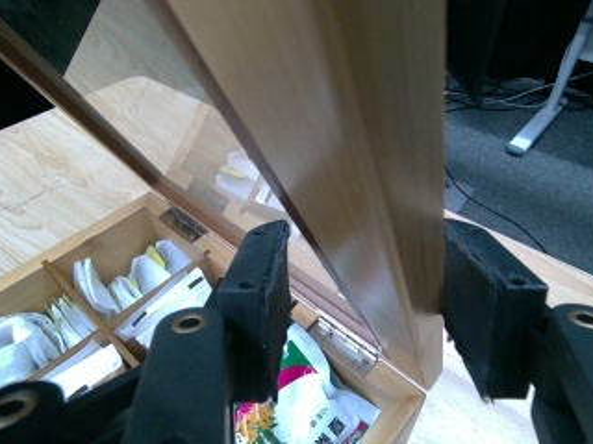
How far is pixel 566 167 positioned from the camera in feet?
4.587

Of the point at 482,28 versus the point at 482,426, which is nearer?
the point at 482,426

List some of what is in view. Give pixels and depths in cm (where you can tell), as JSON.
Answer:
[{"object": "glass pane", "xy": [151, 139]}, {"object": "hinge", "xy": [345, 341], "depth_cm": 20.6}]

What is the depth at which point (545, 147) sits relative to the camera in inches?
58.81

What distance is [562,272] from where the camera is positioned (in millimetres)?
311

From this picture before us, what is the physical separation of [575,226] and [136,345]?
1373mm

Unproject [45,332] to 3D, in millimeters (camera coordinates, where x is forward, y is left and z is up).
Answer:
(250, 148, -65)

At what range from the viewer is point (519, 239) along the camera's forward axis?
46.65 inches

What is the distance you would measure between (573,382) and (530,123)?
1802 mm

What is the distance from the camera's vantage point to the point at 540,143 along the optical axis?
1515 mm

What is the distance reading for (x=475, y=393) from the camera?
251mm

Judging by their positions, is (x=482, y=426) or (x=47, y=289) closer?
(x=482, y=426)

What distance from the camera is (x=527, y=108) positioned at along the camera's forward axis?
1.684 metres

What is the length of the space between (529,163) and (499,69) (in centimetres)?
60.0

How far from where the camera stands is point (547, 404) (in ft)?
0.212

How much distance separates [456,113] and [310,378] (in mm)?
1728

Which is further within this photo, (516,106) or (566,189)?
(516,106)

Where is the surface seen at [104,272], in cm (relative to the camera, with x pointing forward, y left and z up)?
(28.7, 13.1, -3.5)
